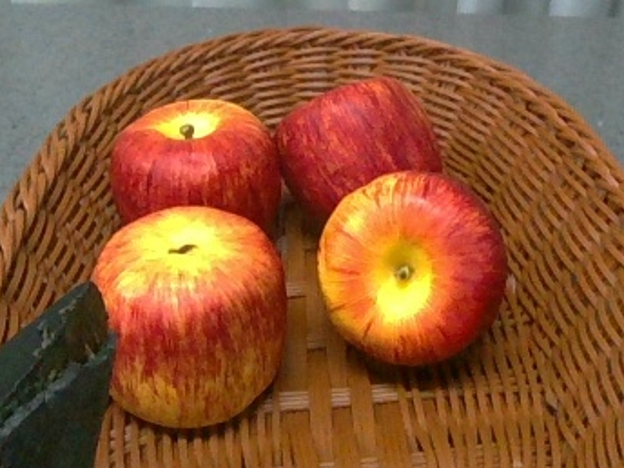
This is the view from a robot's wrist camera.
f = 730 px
you're the gripper. is the apple basket at x=568, y=443 less than 10 centimetres from your fingertips? (yes/no)

no

Is the red-and-yellow apple at x=193, y=153 within a radius of 34 centimetres around the gripper fingertips? (yes/no)

yes

